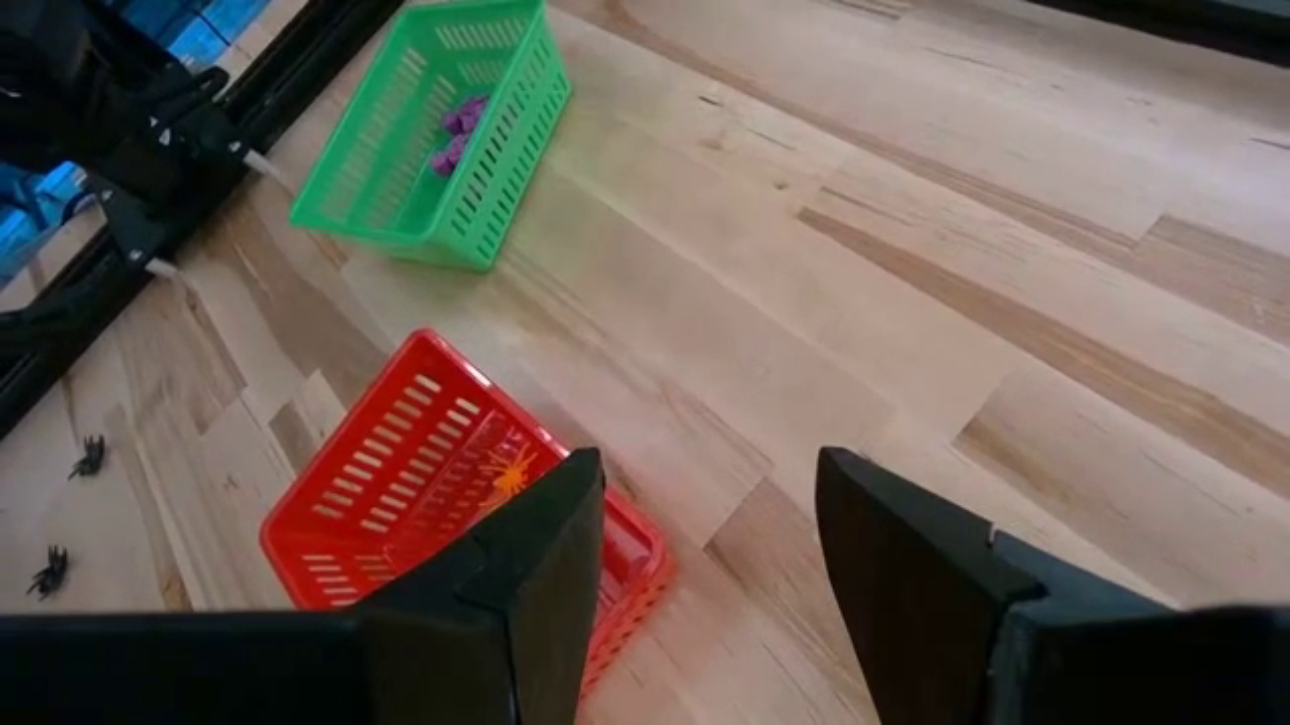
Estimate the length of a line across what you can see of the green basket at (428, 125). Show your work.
Real span ≈ 11.3 cm
Opposite edges: (359, 85), (534, 167)
Span in the image = √((534 - 359)² + (167 - 85)²) = 193 px
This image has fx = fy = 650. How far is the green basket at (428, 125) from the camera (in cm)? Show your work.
Distance from the camera = focal length × real span / span in the image = 650 × 11.3 / 193 = 38.1 cm
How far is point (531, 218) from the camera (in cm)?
36.1
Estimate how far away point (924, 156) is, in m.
0.28
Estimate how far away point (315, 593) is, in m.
0.26
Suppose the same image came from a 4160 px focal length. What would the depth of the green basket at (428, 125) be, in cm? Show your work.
Distance from the camera = focal length × real span / span in the image = 4160 × 11.3 / 193 = 243.6 cm
